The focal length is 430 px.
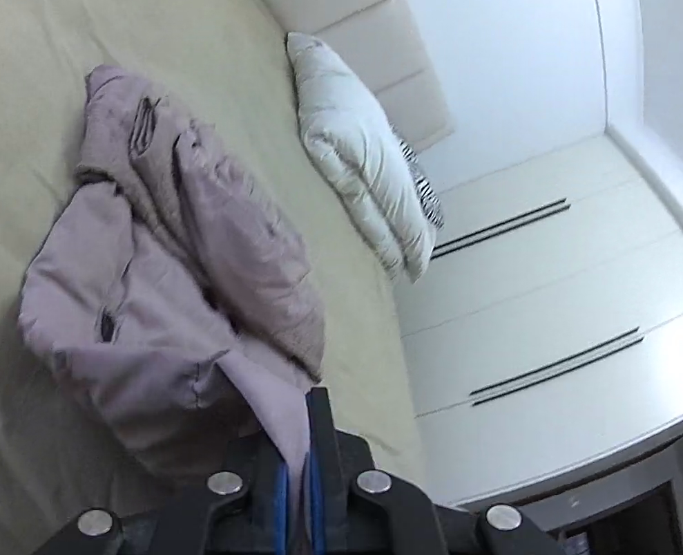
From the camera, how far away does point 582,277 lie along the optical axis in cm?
220.6

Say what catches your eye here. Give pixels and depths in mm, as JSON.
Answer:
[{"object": "mauve padded jacket", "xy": [181, 251], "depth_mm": 428}, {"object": "folded white duvet", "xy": [361, 162], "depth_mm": 1335}]

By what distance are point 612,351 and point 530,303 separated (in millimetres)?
571

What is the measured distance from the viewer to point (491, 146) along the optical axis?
8.787ft

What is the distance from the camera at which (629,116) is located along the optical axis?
2.443 meters

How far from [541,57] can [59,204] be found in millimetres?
2647

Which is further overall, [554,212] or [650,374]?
[554,212]

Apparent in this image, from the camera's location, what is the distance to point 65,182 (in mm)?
331

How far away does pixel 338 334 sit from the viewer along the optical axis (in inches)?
38.62

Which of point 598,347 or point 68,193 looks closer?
point 68,193

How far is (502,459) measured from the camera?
1.912 m

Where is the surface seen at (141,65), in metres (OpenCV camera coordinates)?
(-0.293, -0.325, 0.532)

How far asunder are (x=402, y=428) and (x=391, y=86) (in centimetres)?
167.5

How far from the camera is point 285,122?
1.218m

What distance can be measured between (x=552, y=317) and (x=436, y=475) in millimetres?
1064

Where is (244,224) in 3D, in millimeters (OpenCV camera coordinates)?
(-107, -60, 462)

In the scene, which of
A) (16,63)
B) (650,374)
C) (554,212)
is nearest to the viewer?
(16,63)

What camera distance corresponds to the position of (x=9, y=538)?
0.161 meters
